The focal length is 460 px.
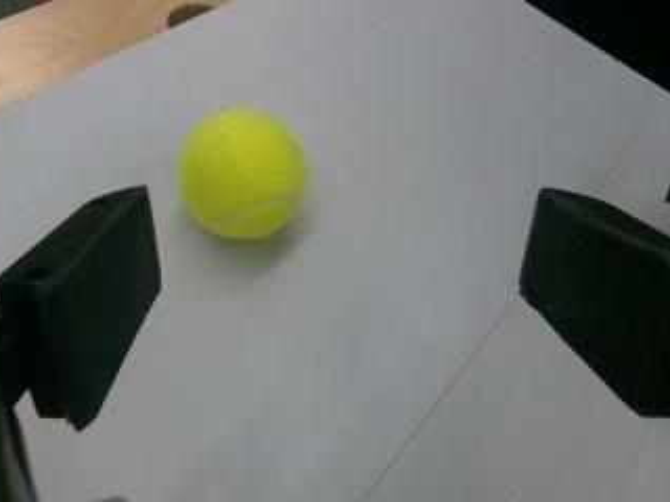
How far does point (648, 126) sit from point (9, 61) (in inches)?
19.12

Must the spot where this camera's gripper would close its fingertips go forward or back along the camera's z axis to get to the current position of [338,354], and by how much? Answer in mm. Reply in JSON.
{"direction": "forward", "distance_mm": 126}

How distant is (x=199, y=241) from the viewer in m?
0.247

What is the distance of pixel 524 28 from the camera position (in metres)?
0.407

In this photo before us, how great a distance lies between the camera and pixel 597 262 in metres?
0.084

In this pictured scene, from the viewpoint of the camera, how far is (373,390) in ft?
0.751

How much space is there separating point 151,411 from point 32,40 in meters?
0.294

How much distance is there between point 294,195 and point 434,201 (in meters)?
0.110

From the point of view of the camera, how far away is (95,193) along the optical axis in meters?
0.249

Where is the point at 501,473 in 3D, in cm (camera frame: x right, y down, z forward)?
(8.0, 10.8, 22.3)

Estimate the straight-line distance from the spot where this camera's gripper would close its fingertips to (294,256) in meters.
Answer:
0.149

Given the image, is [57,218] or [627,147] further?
[627,147]

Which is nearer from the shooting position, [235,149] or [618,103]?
[235,149]

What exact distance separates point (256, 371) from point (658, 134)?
362 millimetres

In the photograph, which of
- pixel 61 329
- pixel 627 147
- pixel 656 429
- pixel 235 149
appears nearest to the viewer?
pixel 61 329

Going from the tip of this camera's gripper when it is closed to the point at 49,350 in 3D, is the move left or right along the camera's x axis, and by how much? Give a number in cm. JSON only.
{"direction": "left", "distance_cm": 4.2}

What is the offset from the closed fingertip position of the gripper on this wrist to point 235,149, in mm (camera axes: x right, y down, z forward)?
(-45, -42, 97)

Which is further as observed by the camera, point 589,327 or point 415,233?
point 415,233

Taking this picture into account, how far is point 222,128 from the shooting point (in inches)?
8.20

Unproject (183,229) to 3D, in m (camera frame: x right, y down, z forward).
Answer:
(-0.085, -0.012, 0.249)

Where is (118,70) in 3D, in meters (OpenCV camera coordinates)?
(-0.145, -0.121, 0.296)

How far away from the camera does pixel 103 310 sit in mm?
77

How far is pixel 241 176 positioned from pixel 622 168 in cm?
29.2

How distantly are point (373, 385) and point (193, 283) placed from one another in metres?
0.107

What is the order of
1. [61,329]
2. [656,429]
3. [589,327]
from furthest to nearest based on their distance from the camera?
1. [656,429]
2. [589,327]
3. [61,329]

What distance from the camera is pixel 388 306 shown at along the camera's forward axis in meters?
0.253

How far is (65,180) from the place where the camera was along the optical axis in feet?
0.817
